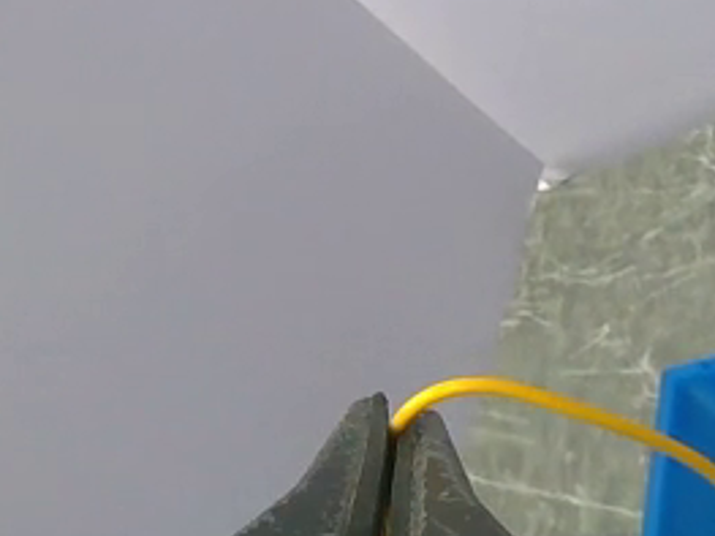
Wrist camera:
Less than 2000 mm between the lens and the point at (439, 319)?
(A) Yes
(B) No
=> (A)
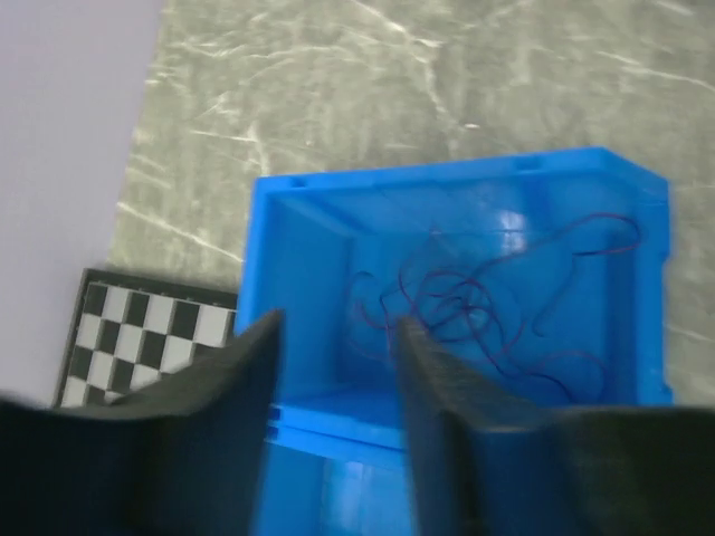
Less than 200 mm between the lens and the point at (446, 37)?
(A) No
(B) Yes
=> (A)
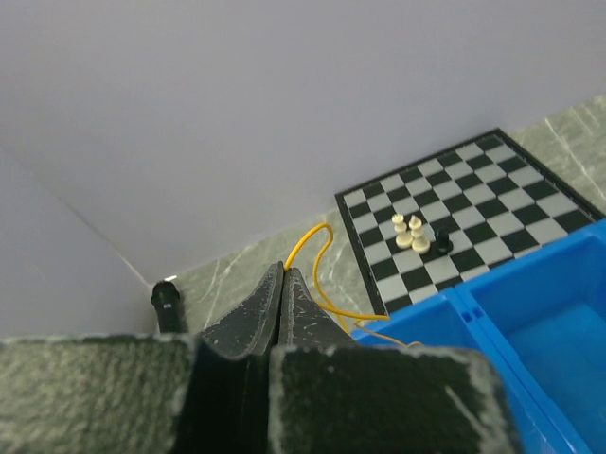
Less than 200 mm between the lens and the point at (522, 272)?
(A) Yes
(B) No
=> (B)
